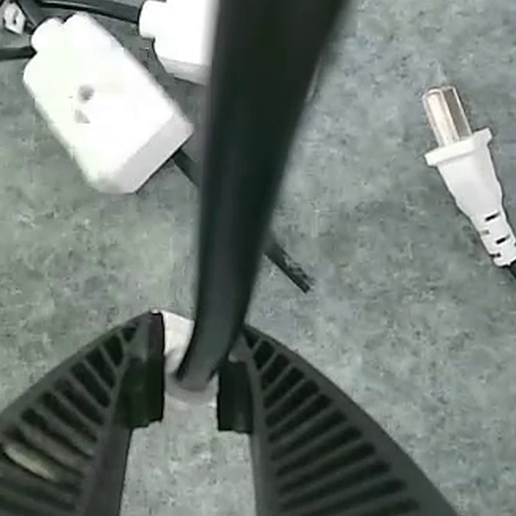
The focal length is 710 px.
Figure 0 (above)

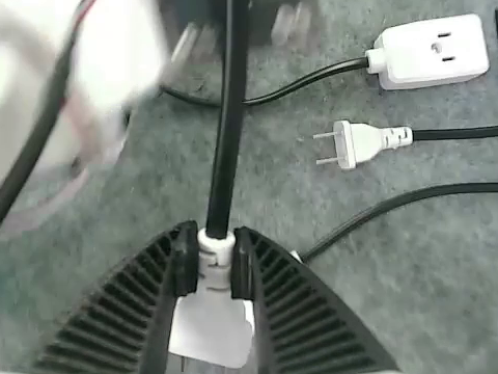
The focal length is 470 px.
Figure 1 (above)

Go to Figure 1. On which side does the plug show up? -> right
